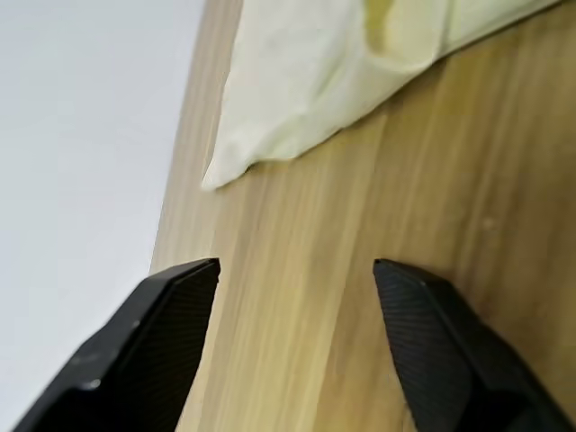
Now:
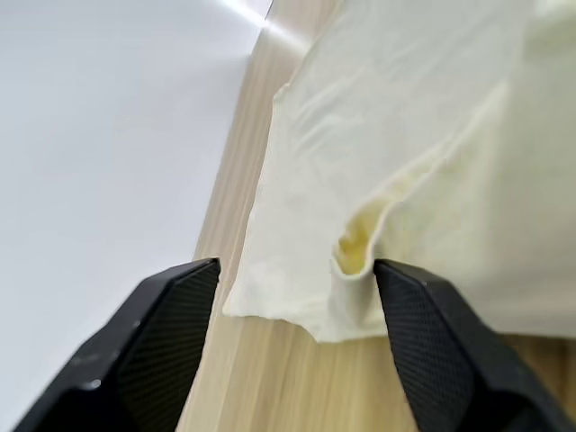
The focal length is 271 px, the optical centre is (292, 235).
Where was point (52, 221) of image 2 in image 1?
[12, 107]
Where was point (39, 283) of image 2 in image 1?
[9, 175]
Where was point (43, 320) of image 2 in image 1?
[21, 213]
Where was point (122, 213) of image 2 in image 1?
[87, 102]
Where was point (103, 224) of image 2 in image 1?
[68, 113]
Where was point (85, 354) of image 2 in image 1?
on the gripper
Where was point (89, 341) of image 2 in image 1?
on the gripper
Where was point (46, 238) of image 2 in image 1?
[8, 126]
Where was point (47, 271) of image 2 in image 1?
[15, 162]
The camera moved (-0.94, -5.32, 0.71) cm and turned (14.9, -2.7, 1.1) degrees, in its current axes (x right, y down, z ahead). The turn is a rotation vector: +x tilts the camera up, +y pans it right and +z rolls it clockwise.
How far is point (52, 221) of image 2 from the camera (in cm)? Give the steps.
Match in image 1: (12, 107)
Lens distortion: too large to triangulate
Estimated depth: about 47.6 cm
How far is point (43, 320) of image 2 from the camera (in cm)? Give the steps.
Match in image 1: (21, 213)
Lens distortion: small
With the camera's turn undone = (21, 213) rotated by (-14.9, 2.7, -1.1) degrees = (42, 288)
Shift in y = 288 - 320 = -32 px
Pixels from centre = 288 - 235 = 53 px
Depth = (focal length * move down - pixels from centre * move ahead) / shift = (271 * (-5.32) - 53 * 0.71) / (-32) = (-1441.72 - 37.63) / (-32) = -1479.35 / (-32) = 46.2 cm
